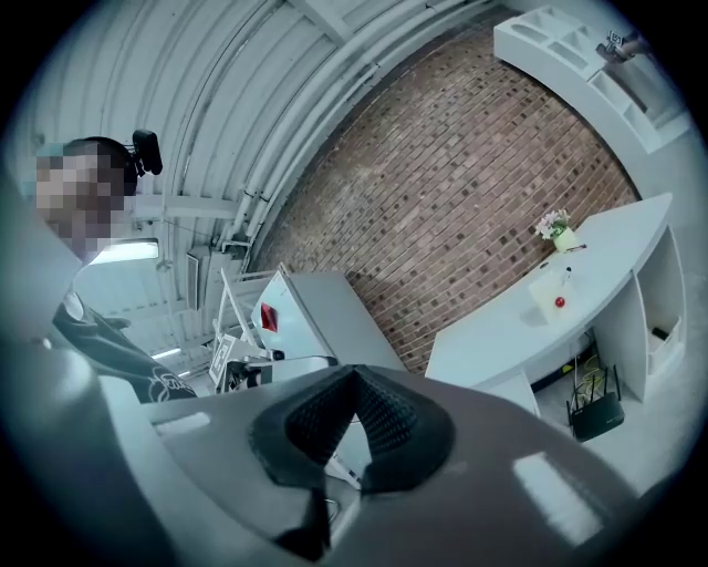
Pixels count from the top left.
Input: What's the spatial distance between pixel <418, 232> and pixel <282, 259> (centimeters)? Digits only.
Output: 142.4
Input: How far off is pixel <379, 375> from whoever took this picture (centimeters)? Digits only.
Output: 9.4
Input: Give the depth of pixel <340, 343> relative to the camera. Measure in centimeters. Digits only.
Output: 83.0
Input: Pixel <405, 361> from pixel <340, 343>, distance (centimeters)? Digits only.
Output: 62.8
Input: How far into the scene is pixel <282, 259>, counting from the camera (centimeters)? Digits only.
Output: 176.1
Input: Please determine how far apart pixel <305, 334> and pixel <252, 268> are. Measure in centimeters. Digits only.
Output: 192.1
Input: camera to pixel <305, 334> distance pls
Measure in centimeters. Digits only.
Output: 76.7
